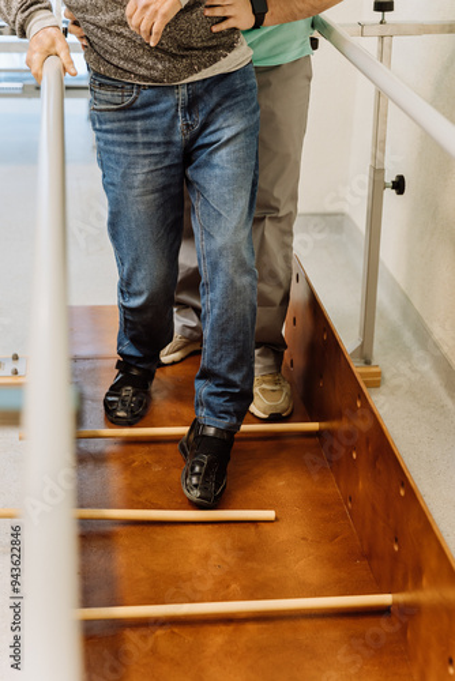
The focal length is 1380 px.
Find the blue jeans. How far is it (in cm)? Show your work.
Pixel: (153, 222)
Edge pixels: (166, 86), (210, 424)
Apparent size = √((210 - 166)² + (424 - 86)²) = 341 px
True size ≈ 81.0 cm
Distance from the camera = focal length × true size / apparent size = 1380 × 81.0 / 341 = 327.8 cm
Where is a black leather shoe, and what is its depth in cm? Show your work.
Pixel: (205, 463)
Edge pixels: (202, 507), (207, 426)
Apparent size = √((207 - 202)² + (507 - 426)²) = 81 px
True size ≈ 19.6 cm
Distance from the camera = focal length × true size / apparent size = 1380 × 19.6 / 81 = 333.9 cm
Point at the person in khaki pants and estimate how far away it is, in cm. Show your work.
Pixel: (271, 215)
Edge pixels: (251, 407), (292, 23)
Apparent size = √((292 - 251)² + (407 - 23)²) = 386 px
True size ≈ 104.8 cm
Distance from the camera = focal length × true size / apparent size = 1380 × 104.8 / 386 = 374.7 cm
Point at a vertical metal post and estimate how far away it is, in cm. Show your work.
Pixel: (375, 215)
Edge pixels: (364, 362), (388, 36)
Apparent size = √((388 - 364)² + (362 - 36)²) = 327 px
True size ≈ 103.9 cm
Distance from the camera = focal length × true size / apparent size = 1380 × 103.9 / 327 = 438.5 cm
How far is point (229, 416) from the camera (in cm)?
336.8
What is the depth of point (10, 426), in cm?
396.6
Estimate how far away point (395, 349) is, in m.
4.724
